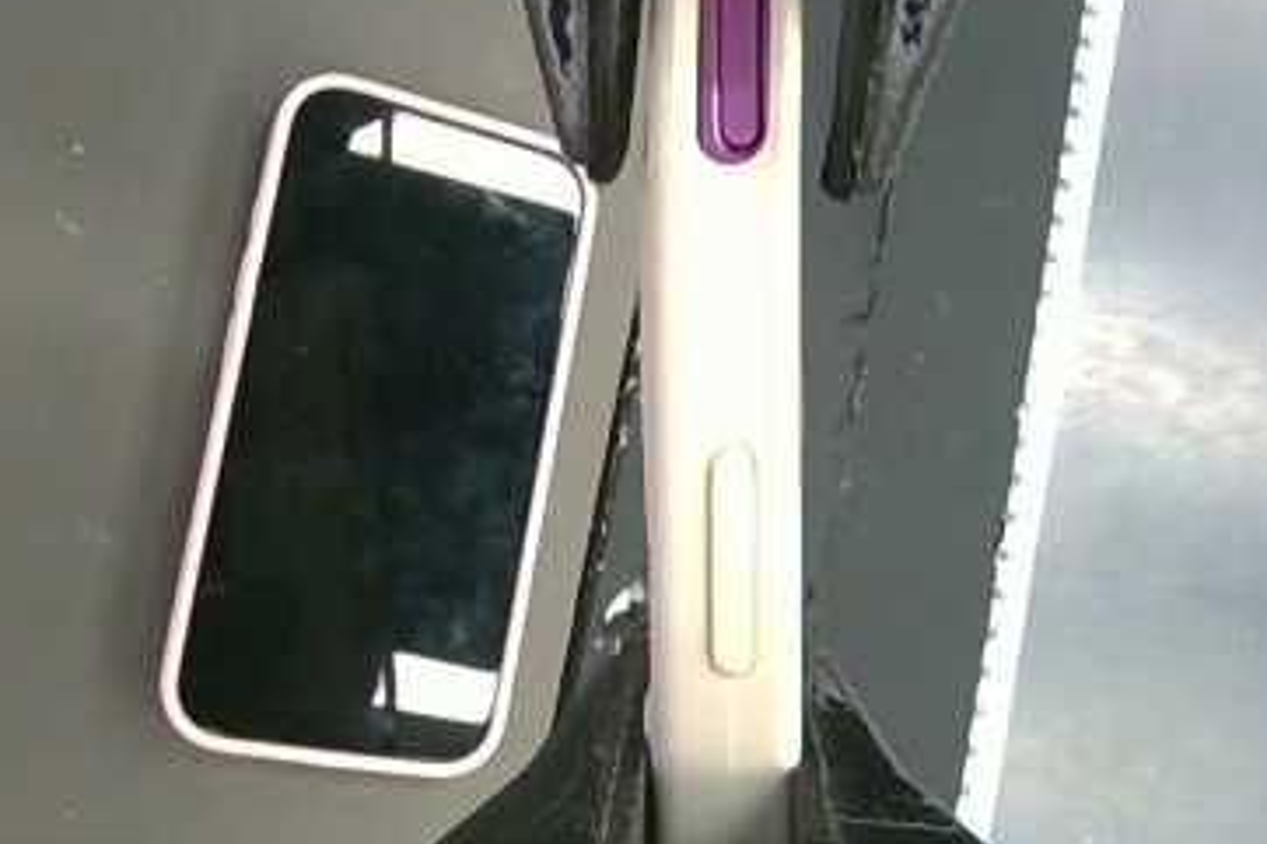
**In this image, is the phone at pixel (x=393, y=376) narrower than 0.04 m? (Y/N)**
N

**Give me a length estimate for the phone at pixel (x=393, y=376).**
Best guess, 0.151 m.

